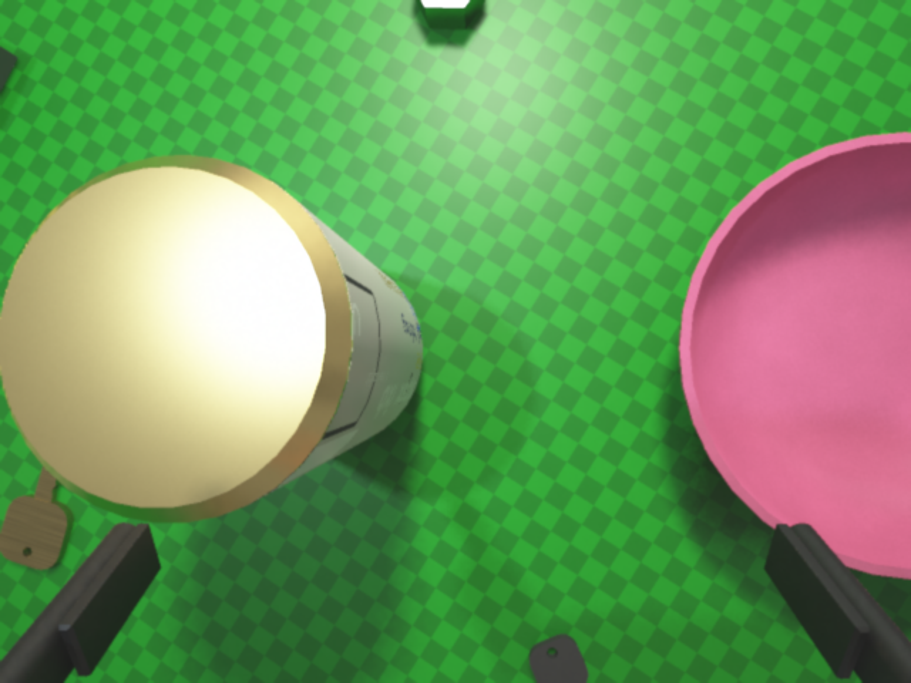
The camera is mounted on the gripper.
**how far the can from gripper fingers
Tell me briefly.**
I estimate 62 mm.

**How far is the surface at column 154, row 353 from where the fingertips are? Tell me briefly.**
About 68 mm.

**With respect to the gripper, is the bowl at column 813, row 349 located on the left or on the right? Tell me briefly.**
I'm going with right.

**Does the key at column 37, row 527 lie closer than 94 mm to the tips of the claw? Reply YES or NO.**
NO

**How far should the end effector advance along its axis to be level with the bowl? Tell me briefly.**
110 mm.

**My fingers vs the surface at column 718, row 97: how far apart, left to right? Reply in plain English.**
For the surface at column 718, row 97: 99 mm to the right.

